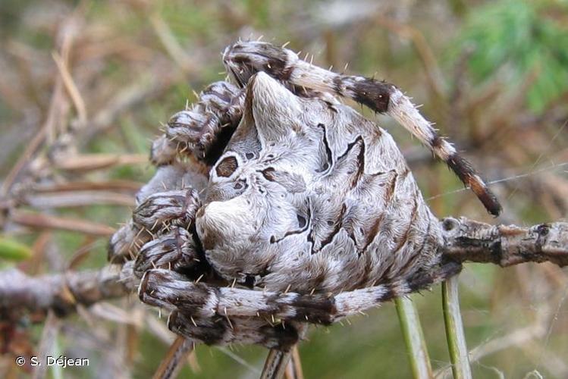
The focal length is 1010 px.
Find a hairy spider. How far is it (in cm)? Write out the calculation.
Pixel: (285, 205)
Edge pixels: (112, 260), (449, 145)
Size in pixels = sqrt((449 - 112)^2 + (260 - 145)^2) = 356 px
Real size ≈ 1.9 cm
Depth = focal length * real size / size in pixels = 1010 * 1.9 / 356 = 5.4 cm
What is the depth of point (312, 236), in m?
0.05
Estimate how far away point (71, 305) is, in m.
0.07
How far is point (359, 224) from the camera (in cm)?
5.2
